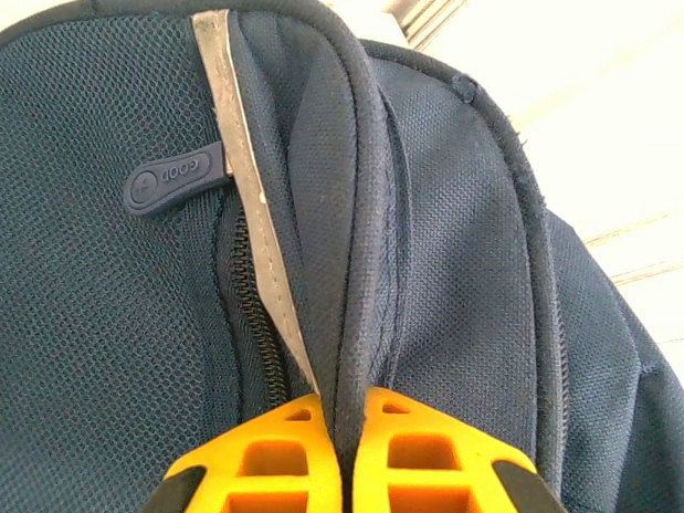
Camera distance of the spot at (x=137, y=306) in mm?
=> 116
Who's farther from the camera here, the spot at (x=413, y=379) or the spot at (x=645, y=134)?
=> spot at (x=645, y=134)
Report the depth value at the spot at (x=235, y=60). I need it in mm.
=> 104
For the log: distance between the spot at (x=645, y=134) and the spot at (x=137, y=306) in mm?
=> 713
How much distance separates the camera from the spot at (x=79, y=105) in mm?
=> 121
